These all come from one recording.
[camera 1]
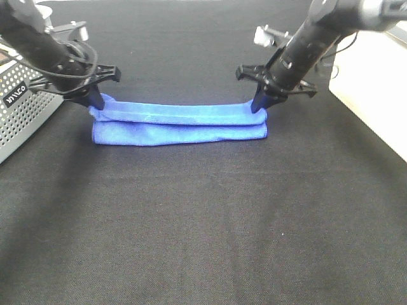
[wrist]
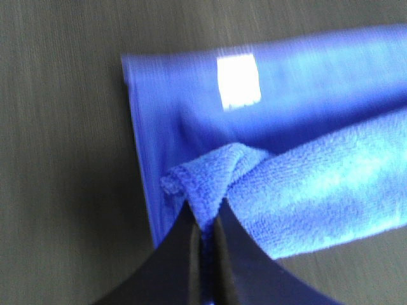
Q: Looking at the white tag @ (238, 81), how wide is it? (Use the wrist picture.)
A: 2.6cm.
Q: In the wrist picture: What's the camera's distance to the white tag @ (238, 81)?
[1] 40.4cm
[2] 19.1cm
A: 2
